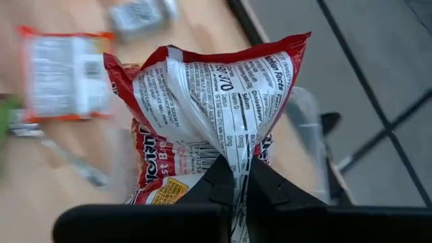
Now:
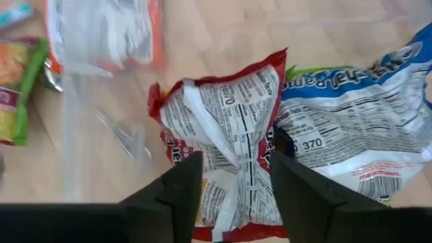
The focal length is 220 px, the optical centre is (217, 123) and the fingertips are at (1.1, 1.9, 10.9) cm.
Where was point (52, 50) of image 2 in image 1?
[29, 102]
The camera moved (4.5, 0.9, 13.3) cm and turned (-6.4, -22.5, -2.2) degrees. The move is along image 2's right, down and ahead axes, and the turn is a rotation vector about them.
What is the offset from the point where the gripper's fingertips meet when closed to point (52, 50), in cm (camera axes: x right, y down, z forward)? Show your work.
In image 1: (29, 102)
Lens distortion: small
With the camera's turn undone = (29, 102) rotated by (6.4, 22.5, 2.2) degrees = (145, 79)
Disparity in x = 145 - 52 = 93 px
Pixels from centre = 145 - 217 = -72 px
Depth = (focal length * move right - pixels from centre * move ahead) / disparity = (220 * 4.5 - (-72) * 13.3) / 93 = (990 - (-957.6)) / 93 = 1947.6 / 93 = 20.9 cm
Right of the camera ≈ -15.8 cm
Down from the camera ≈ -7.0 cm
Offset = (right, down, depth) - fingertips = (-15.8, -7.0, 20.9) - (1.1, 1.9, 10.9) = (-16.9, -8.9, 10.0) cm
Would the fingertips close on that exact spot? no
